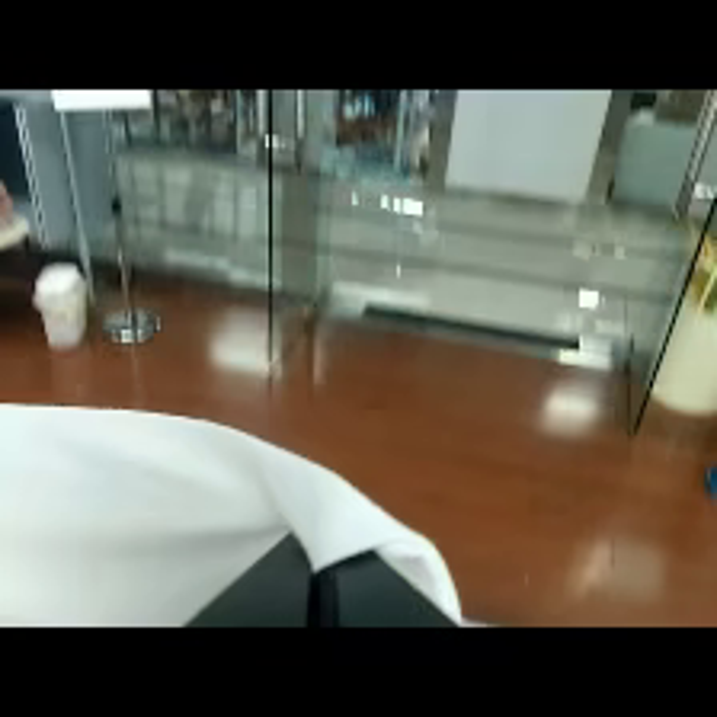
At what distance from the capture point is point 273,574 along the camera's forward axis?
15.5 centimetres

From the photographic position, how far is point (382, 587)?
0.15 meters

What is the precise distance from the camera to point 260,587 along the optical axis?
0.482 ft
